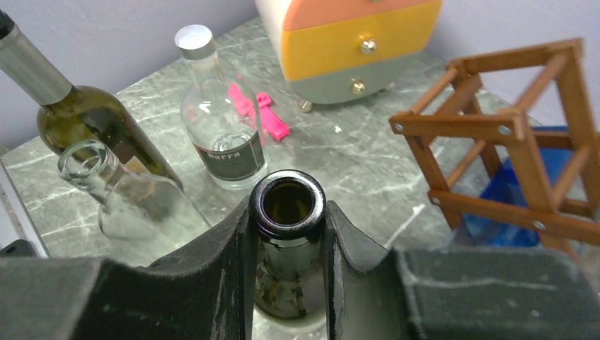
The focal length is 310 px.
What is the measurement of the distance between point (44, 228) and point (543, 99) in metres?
0.788

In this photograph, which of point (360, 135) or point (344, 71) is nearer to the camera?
point (344, 71)

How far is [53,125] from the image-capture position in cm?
25.7

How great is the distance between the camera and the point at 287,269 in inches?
5.84

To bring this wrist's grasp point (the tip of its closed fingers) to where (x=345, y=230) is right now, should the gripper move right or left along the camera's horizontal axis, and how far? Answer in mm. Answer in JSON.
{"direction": "right", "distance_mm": 19}

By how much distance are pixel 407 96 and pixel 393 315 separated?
1.823 ft

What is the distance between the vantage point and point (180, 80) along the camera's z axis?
56.1cm

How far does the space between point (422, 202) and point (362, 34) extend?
0.250 m

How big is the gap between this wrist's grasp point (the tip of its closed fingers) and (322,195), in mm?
32

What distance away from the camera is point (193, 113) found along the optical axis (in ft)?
1.103

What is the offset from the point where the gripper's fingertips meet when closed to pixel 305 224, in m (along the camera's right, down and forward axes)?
(0.006, 0.003, -0.033)

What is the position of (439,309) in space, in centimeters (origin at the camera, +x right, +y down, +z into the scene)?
(1.3, 1.4, 3.0)

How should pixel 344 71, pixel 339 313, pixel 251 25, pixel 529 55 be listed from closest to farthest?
1. pixel 339 313
2. pixel 529 55
3. pixel 344 71
4. pixel 251 25

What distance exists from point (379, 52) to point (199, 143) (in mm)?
279

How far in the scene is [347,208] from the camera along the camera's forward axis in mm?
444

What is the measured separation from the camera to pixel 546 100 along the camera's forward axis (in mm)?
501

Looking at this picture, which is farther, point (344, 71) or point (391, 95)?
point (391, 95)

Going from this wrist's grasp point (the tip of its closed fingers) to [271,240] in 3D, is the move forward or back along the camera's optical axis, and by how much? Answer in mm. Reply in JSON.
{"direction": "back", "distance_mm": 29}

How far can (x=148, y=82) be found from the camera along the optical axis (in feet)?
1.832

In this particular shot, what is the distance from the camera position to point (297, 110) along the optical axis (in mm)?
529

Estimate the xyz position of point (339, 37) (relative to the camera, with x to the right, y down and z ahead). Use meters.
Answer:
(0.043, -0.168, 0.393)

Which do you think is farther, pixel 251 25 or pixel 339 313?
pixel 251 25

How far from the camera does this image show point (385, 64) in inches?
18.29

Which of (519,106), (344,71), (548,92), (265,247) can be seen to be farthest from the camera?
(548,92)

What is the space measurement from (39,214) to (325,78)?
0.455m

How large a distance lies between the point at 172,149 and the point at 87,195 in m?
0.135

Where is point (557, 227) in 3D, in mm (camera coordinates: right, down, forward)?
(216, 50, 260)
